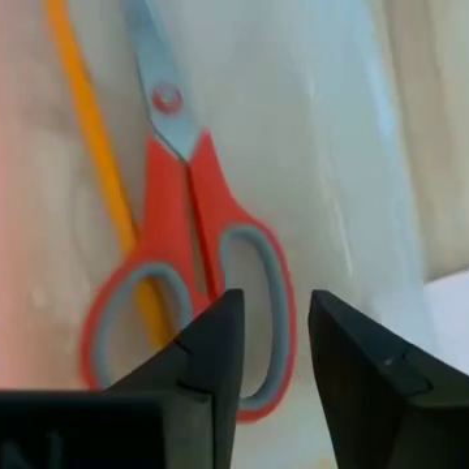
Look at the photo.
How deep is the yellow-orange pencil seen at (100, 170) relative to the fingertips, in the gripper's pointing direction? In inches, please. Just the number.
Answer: 2.3
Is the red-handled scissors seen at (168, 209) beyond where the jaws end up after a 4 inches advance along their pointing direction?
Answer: Nope.
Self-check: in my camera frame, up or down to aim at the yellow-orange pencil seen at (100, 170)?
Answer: up
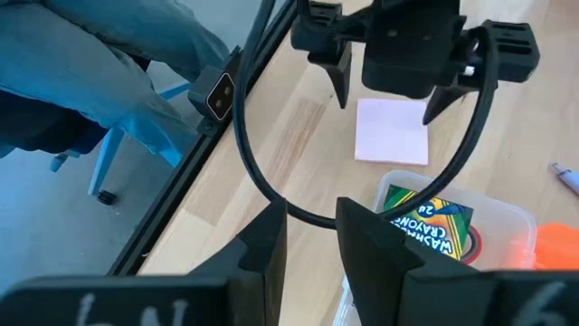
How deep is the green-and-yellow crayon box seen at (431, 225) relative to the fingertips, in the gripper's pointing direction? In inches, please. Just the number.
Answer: 4.5
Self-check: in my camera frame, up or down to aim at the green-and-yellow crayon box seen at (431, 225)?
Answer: down
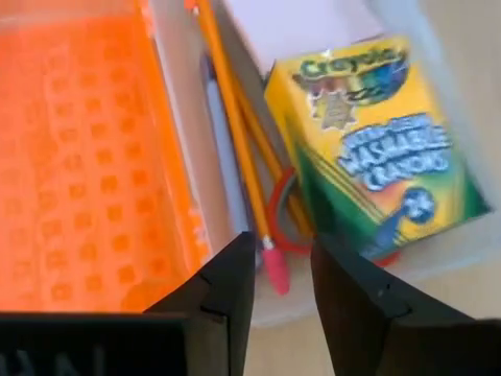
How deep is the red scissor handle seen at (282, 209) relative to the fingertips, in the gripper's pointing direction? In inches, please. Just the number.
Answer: 2.4
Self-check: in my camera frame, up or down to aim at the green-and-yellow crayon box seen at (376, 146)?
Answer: up
